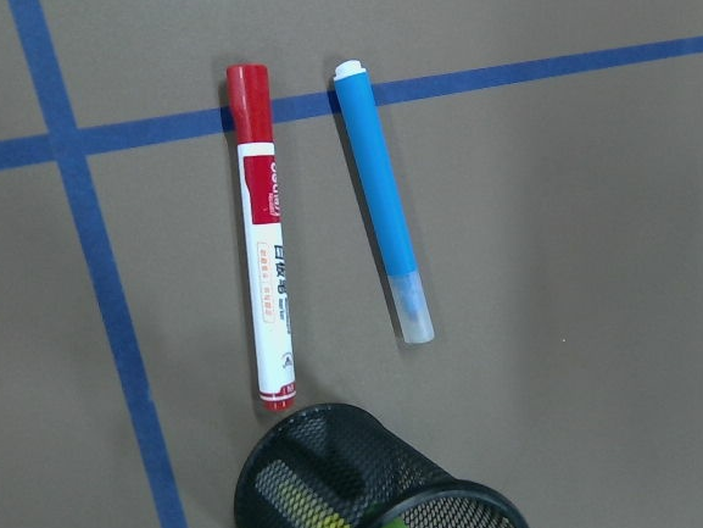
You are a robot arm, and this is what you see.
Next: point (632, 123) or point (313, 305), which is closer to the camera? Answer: point (313, 305)
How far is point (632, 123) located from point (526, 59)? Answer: 8.8 centimeters
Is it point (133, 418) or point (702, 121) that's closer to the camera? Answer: point (133, 418)
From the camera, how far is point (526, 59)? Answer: 29.7 centimeters
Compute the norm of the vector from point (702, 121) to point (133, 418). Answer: 37.7 centimeters
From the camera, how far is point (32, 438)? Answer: 21.2 centimeters
